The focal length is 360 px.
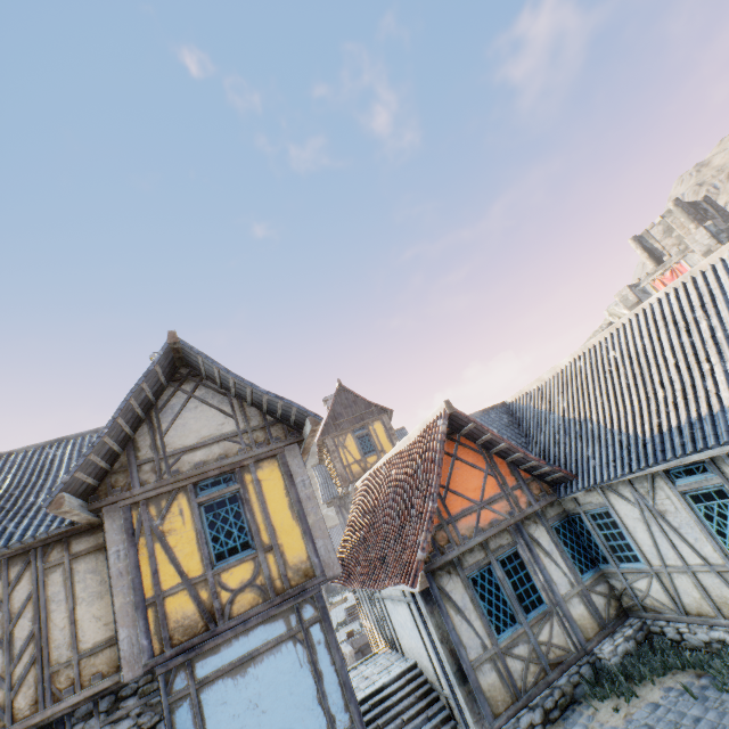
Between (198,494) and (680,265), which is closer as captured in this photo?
(198,494)

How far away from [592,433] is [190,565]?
9340mm

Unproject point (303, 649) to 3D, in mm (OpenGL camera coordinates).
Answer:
(-1158, -5422, -6926)

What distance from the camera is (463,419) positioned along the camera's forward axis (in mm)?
8789

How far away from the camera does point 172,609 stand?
22.3 ft

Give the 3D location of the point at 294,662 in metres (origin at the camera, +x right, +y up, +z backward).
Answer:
(-1.31, -5.56, -6.80)

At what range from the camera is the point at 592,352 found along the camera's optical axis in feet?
32.0

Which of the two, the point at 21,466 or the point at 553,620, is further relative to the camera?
the point at 21,466

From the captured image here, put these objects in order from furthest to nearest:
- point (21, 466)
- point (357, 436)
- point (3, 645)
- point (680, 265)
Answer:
point (680, 265)
point (357, 436)
point (21, 466)
point (3, 645)

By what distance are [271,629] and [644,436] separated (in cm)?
824

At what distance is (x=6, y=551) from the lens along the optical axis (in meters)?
7.05

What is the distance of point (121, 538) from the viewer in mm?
7121

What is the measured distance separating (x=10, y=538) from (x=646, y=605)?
13356 millimetres

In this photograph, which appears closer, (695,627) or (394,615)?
(695,627)

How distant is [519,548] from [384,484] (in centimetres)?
422

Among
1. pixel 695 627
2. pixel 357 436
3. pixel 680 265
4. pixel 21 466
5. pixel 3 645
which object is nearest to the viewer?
pixel 3 645

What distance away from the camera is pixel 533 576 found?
849cm

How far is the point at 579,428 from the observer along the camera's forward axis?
9.23 meters

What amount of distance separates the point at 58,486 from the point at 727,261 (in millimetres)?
12975

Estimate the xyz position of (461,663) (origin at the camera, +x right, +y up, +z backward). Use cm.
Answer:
(195, -598, -729)

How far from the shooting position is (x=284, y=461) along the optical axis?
8.57 metres

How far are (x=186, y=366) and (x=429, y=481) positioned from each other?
255 inches

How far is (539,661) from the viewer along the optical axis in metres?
7.65
